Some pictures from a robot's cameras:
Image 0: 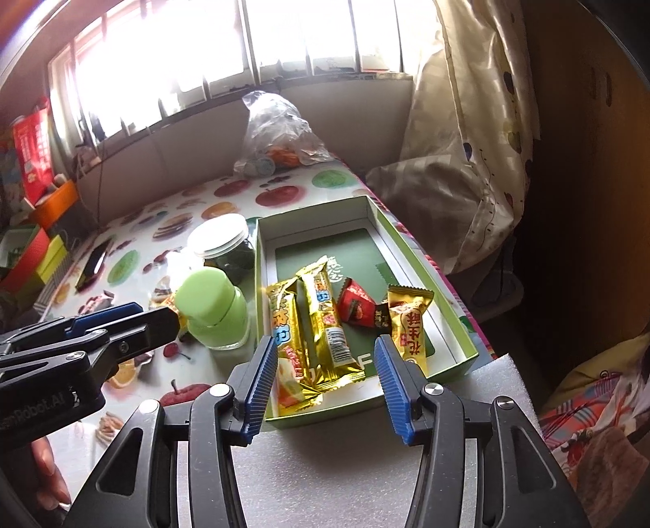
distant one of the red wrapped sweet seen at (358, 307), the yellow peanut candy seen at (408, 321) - the red wrapped sweet
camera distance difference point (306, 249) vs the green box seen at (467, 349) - 14.9 cm
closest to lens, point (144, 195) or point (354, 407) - point (354, 407)
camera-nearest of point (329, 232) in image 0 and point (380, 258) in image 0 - point (380, 258) in image 0
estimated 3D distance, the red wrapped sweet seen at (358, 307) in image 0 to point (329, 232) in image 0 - 14.2 cm
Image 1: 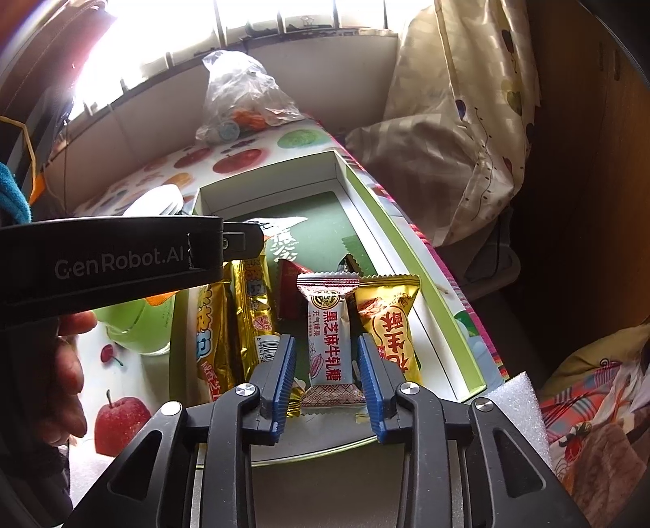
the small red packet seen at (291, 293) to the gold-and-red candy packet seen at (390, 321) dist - 6.2 cm
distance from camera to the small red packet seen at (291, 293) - 15.2 cm
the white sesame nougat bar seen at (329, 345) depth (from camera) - 12.1 cm
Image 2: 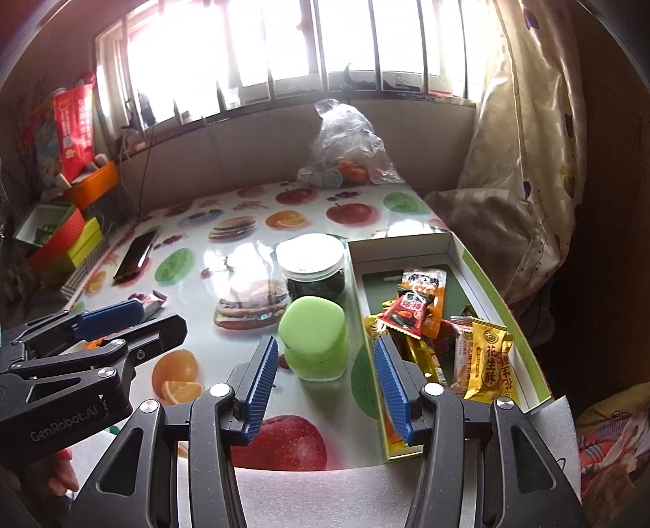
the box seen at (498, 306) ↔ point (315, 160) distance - 46.6 cm
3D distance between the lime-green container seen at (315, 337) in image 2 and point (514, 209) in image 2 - 59.2 cm
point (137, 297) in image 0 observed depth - 28.6 cm
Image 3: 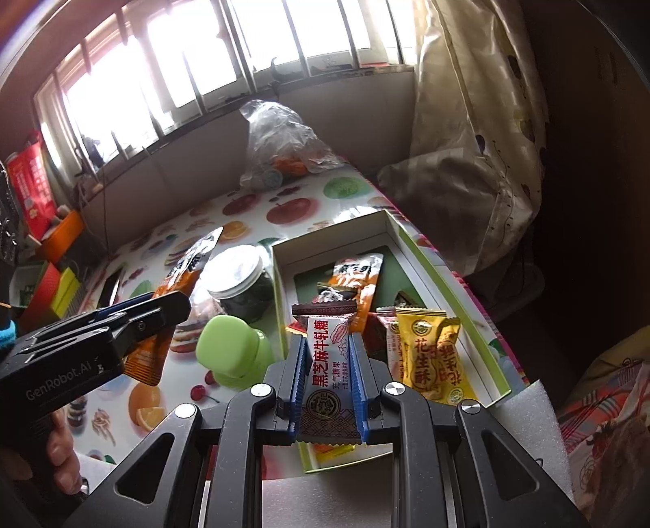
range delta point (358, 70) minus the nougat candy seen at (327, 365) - 38.5 cm
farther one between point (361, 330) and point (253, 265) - point (253, 265)
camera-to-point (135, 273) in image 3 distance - 43.7 cm
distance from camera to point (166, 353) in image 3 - 12.0 cm
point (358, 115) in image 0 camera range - 59.4 cm
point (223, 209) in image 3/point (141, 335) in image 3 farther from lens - point (223, 209) in image 3
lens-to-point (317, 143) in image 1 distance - 34.2 cm
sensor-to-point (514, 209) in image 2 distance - 46.6 cm
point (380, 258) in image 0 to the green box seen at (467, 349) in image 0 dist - 14.5 cm
